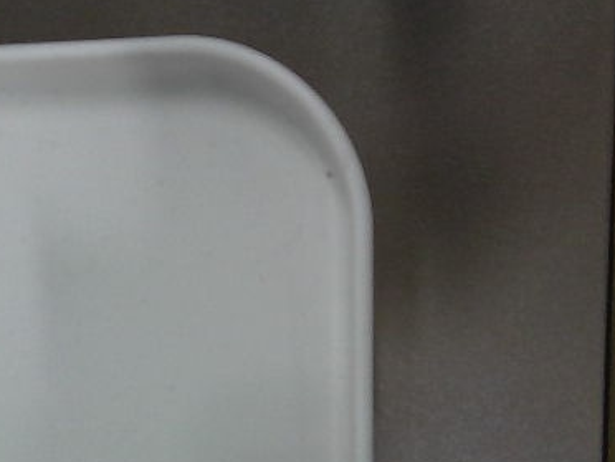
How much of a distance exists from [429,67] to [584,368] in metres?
0.087

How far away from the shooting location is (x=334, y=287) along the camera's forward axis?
19.3 centimetres

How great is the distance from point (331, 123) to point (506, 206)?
0.160 ft

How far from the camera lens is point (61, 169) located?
19.3 cm

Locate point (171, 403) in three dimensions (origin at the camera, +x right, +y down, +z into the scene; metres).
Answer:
(-0.036, 0.045, 0.199)

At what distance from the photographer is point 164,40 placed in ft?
0.620

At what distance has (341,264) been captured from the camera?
0.192m

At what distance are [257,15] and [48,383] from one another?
10.9 cm

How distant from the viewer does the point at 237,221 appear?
0.631 ft

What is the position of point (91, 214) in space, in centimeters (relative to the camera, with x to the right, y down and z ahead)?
(-5.5, -0.4, 19.4)

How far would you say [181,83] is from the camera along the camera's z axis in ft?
0.623

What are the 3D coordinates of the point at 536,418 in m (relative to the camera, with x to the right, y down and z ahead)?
(0.060, 0.049, 0.200)

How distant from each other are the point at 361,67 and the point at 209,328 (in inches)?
3.01

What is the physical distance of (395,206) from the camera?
0.638 ft

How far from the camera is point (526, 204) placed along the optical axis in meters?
0.192

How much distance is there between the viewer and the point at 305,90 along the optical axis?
0.188 meters

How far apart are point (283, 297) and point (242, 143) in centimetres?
4.0

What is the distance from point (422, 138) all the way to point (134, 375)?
9.6cm
